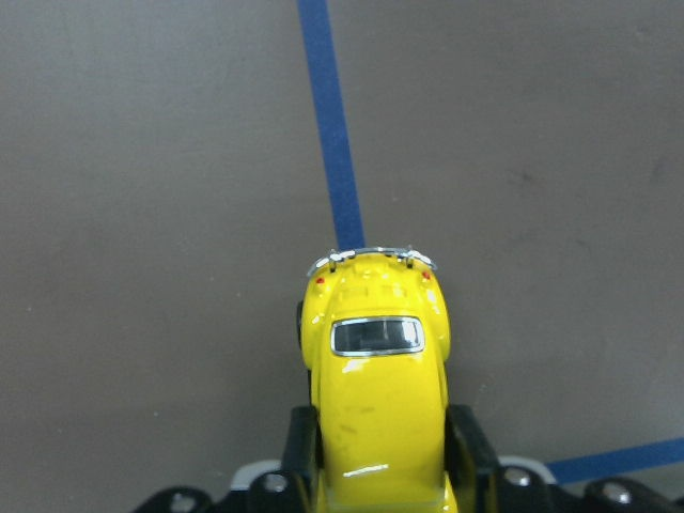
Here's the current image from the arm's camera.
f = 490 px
Q1. dist the car at pixel 376,364 to the point at 491,215 (centimetres)? Leave out the unit.
A1. 8.0

Q2. camera to the point at 286,117 longer than camera to the car at pixel 376,364? Answer yes or no.
A2. yes

Q3. The point at 59,456 is how far from the point at 286,117 (centimetres)? Leave out the unit.
A3. 15.6

Q4. When you look at this picture and think about how far things are from the camera, which would you say is nearer, the point at 387,388 or the point at 578,159?
A4. point at 387,388

Q5. How far is the point at 59,456 from where the picture was taken (centimetres)? Leave out the unit.
A5. 18.9

Q6. Give an estimate of the distance between the point at 387,388 and the point at 530,55. Report lengths in centimetres. Leave out the unit.
A6. 12.8

Q7. Is the point at 19,321 less than 10 cm out from the lens? Answer yes or no.
A7. no

